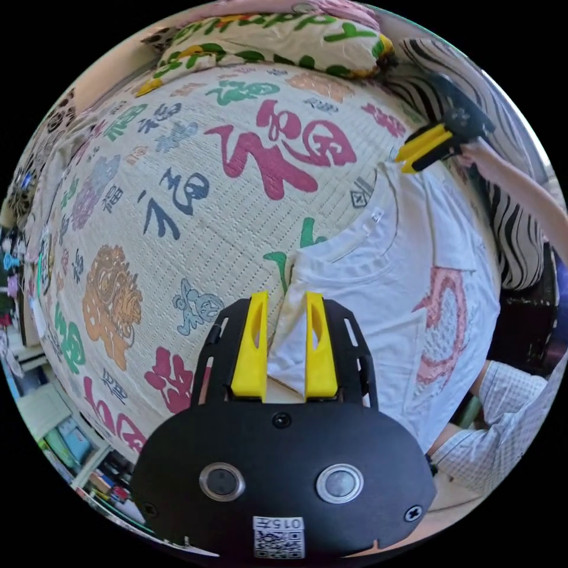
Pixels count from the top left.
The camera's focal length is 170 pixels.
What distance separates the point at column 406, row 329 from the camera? ~234 mm
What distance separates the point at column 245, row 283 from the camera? ~206 mm
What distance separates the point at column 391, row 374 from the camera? ~235 mm
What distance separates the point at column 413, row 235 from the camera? ~238 mm
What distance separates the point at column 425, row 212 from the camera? ~247 mm
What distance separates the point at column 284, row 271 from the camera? ~210 mm
